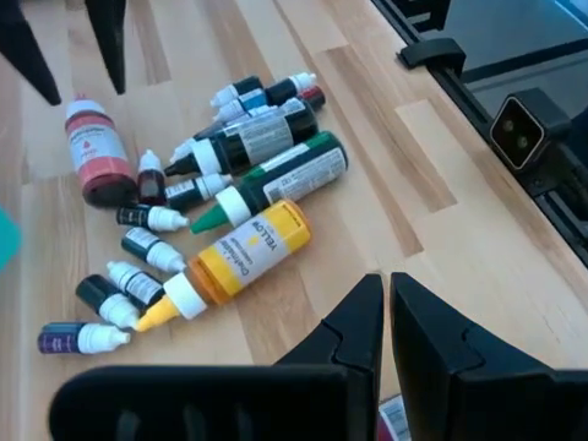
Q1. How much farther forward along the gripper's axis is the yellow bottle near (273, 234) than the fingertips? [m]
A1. The remaining forward travel before the fingers are even with the yellow bottle near (273, 234) is 0.138 meters.

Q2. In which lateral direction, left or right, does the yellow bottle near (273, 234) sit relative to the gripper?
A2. For alignment with the yellow bottle near (273, 234), the direction of travel is left.

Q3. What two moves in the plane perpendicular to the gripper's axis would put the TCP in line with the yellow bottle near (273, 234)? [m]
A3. The alignment correction needed for the yellow bottle near (273, 234) in gripper coordinates is 0.060 meters left and 0.037 meters down.

